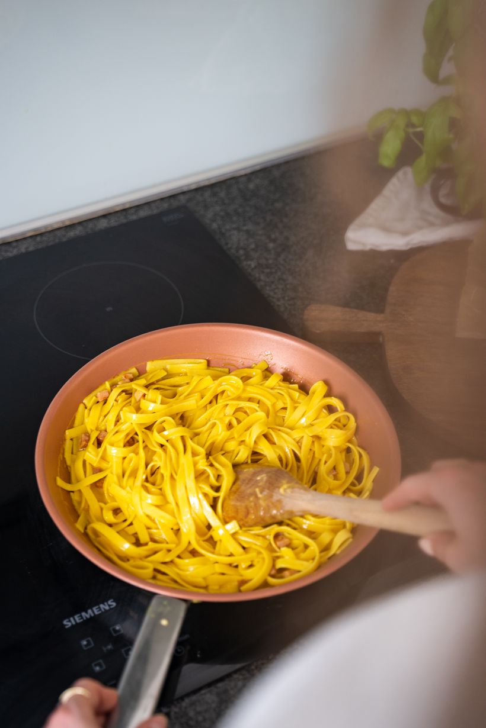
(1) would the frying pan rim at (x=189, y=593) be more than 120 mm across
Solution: Yes
